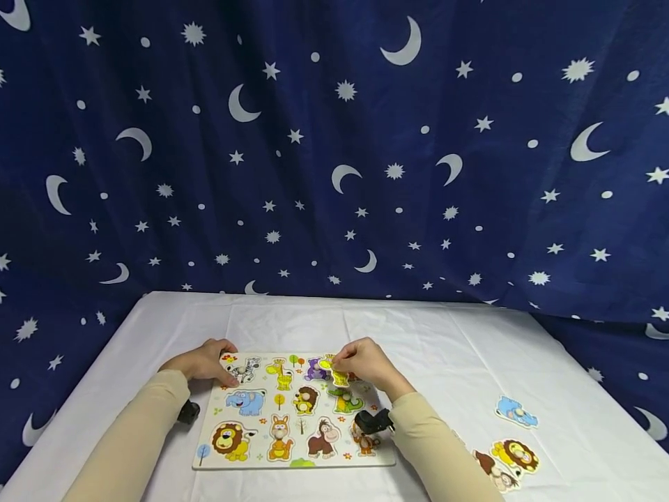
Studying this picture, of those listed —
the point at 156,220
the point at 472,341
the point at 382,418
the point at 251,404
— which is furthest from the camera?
the point at 472,341

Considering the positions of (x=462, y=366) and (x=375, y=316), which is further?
(x=375, y=316)

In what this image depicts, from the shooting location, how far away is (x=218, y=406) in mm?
527

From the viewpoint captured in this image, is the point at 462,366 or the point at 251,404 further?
the point at 462,366

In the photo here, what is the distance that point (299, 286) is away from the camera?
814mm

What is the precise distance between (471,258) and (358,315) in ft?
0.984

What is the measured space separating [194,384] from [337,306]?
38.4 centimetres

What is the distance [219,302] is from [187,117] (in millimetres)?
458

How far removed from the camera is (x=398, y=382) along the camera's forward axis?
48.5cm

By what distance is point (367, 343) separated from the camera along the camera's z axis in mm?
558

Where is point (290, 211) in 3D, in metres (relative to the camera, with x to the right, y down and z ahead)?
(-0.096, -0.094, 0.683)

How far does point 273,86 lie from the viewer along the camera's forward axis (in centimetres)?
53.8

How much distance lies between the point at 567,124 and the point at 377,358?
1.689ft

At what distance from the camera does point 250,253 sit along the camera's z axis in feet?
2.430

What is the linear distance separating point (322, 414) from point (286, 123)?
1.843 feet

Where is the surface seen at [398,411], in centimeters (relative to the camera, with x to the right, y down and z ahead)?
(8.9, 24.9, 45.7)

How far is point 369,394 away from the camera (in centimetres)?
58.6

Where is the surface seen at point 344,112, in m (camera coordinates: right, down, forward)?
(0.016, -0.261, 0.550)

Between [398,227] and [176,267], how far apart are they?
0.525m

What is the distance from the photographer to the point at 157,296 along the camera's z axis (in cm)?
76.0

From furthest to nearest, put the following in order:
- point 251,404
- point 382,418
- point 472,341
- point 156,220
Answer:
1. point 472,341
2. point 156,220
3. point 251,404
4. point 382,418

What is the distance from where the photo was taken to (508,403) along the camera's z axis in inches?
23.94

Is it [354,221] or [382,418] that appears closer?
[382,418]
